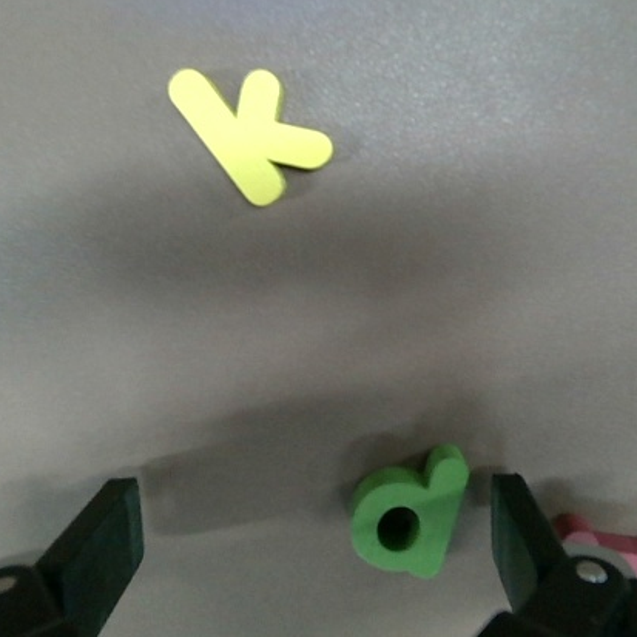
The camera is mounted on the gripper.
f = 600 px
If the photo were rotated 180 degrees, which side of the green letter at (411,515) would the pink letter at (623,552) be on, right or left? Answer: Left.
An instruction says 'move ___ from the pink letter at (623,552) to reach the green letter at (411,515)' in the camera's view. Which word would make it wrong, right or left? Answer: Right.
